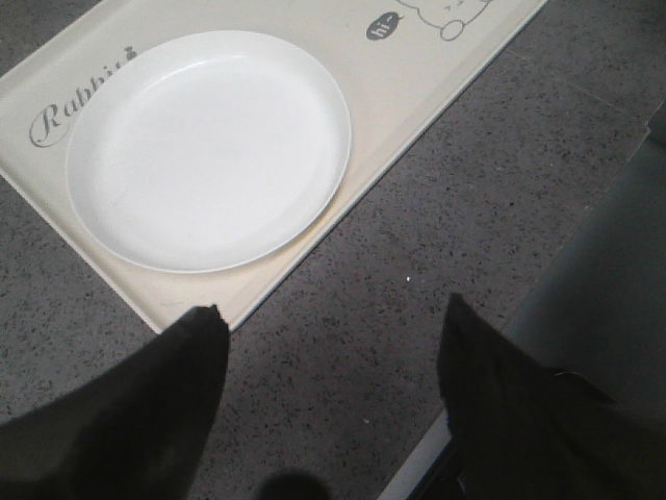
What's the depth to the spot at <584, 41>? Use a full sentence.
The distance between the lens and the spot at <584, 41> is 36.5 cm.

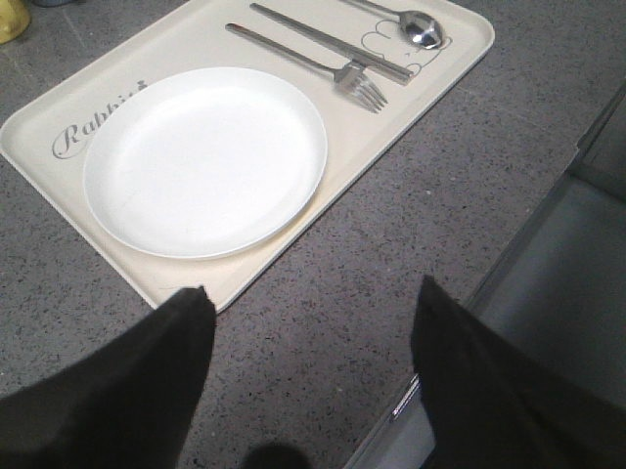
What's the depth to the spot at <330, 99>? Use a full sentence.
The distance between the lens and the spot at <330, 99> is 41.2 cm.

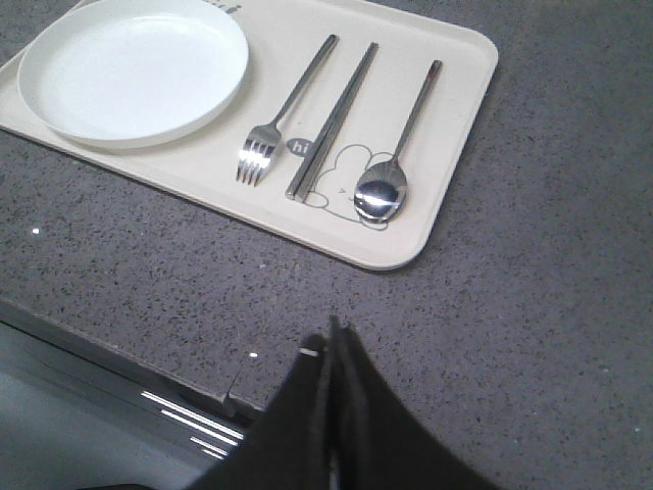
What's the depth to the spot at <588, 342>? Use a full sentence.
The distance between the lens and the spot at <588, 342> is 31.0 cm.

